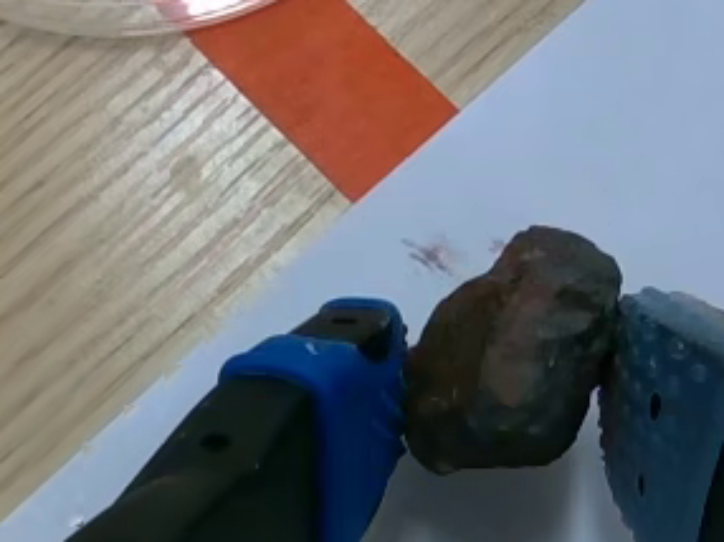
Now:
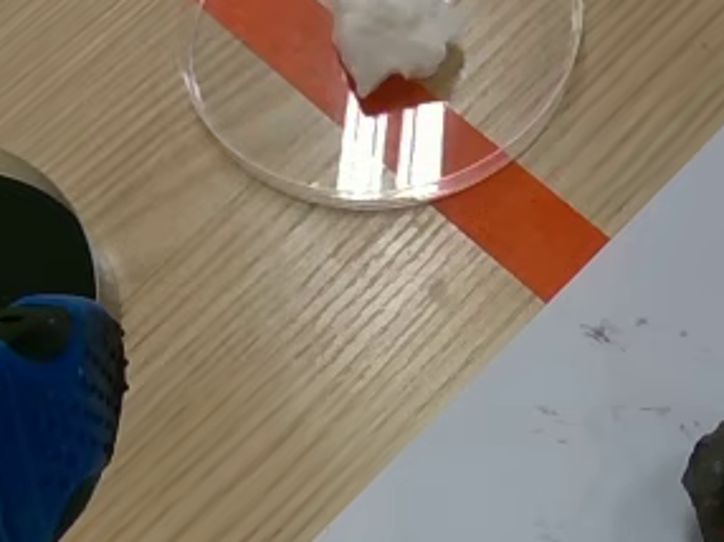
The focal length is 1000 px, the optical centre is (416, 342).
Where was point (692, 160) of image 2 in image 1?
[589, 0]
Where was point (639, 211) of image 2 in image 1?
[504, 72]
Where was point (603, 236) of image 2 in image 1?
[449, 107]
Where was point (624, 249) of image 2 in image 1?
[475, 127]
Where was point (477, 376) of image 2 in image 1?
[236, 311]
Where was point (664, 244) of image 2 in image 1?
[539, 124]
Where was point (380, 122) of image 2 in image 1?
out of view
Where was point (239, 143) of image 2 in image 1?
out of view
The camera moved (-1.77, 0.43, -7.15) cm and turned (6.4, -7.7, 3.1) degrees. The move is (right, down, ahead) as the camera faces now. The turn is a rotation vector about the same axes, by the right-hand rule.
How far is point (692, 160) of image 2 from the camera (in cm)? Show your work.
Same point in image 1: (589, 0)
Lens distortion: small
With the camera's turn undone = (589, 0) rotated by (-6.4, 7.7, -3.1) degrees = (708, 100)
Disparity in y = 100 − 160 = -60 px
Pixels from centre = 100 − 342 = -242 px
Depth = (focal length × move down − pixels from centre × move ahead) / disparity = (1000 × 0.43 − (-242) × (-7.15)) / (-60) = (430 − 1730.3) / (-60) = -1300.3 / (-60) = 21.7 cm
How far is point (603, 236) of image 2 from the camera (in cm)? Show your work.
Same point in image 1: (449, 107)
Lens distortion: small
With the camera's turn undone = (449, 107) rotated by (-6.4, 7.7, -3.1) degrees = (573, 215)
Disparity in x = 573 − 603 = -30 px
Pixels from centre = 573 − 416 = 157 px
Depth = (focal length × move right − pixels from centre × move ahead) / disparity = (1000 × (-1.77) − 157 × (-7.15)) / (-30) = (-1770 − (-1122.55)) / (-30) = -647.45 / (-30) = 21.6 cm
